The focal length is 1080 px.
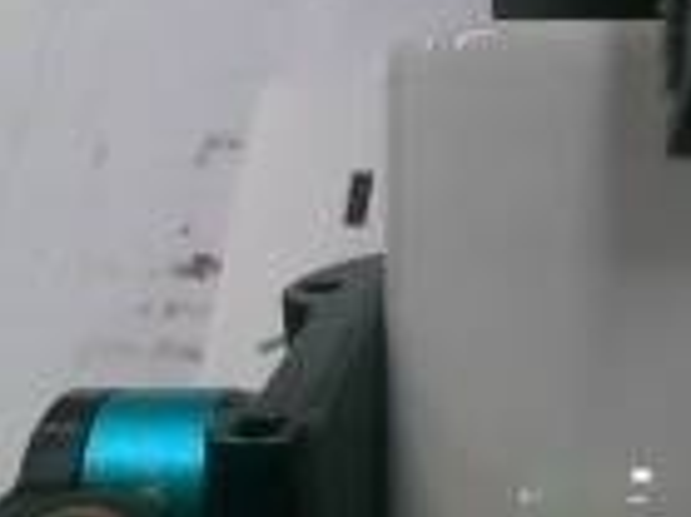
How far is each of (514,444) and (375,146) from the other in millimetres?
173

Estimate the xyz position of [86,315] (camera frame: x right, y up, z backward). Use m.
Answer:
(-0.063, -0.015, -0.288)

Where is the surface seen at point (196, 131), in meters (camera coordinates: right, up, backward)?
(-0.037, 0.032, -0.296)

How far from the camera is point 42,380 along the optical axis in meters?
0.286

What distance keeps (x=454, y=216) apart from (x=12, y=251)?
24.3cm

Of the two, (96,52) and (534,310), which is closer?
(534,310)

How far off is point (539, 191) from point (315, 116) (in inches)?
7.04

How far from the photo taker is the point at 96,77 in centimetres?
31.3

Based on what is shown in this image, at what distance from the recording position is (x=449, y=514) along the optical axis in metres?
0.075

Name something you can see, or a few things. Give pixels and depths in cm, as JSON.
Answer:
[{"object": "white USB charger", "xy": [668, 350], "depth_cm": 7.2}]

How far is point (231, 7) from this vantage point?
1.007 ft

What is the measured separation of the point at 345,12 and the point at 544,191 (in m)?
0.227

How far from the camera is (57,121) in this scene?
1.023 feet

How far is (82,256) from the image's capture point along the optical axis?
0.294 meters

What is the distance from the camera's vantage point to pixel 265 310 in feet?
0.780

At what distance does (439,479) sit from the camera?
7.6 cm
